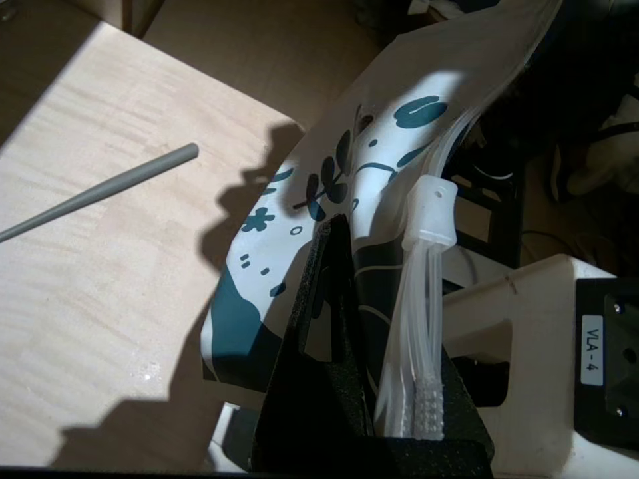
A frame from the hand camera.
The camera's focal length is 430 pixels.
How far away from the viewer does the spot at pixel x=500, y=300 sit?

329 mm.

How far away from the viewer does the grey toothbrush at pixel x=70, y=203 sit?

290 mm.

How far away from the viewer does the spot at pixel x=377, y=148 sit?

105 mm.

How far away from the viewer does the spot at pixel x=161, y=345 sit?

287 mm.

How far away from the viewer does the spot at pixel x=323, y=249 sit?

101 mm.

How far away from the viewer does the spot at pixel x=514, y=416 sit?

268 mm.

